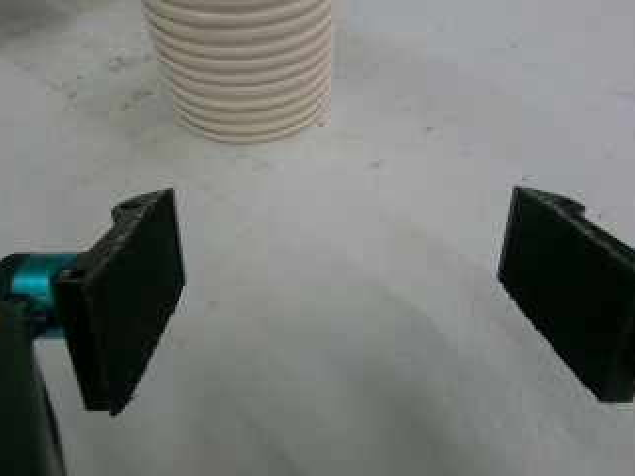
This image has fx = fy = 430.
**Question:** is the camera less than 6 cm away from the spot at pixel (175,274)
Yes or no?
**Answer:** No

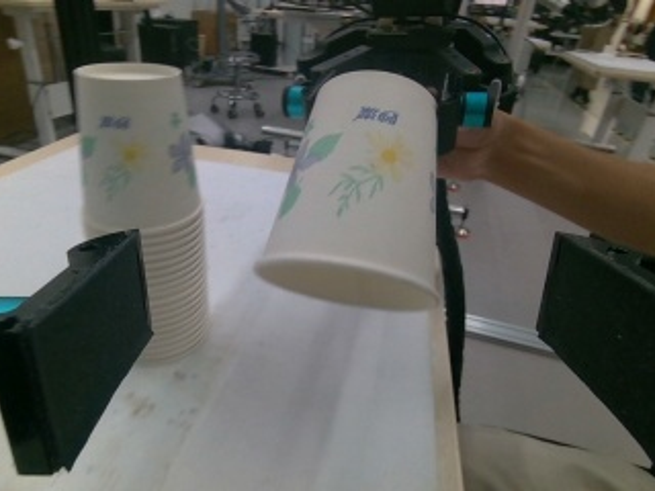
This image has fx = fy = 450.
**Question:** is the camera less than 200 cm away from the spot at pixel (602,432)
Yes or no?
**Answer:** Yes

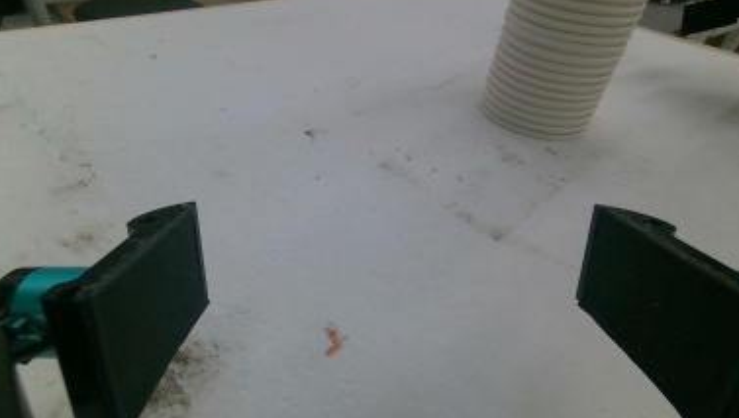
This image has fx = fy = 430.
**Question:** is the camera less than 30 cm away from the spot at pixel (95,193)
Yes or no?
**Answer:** Yes

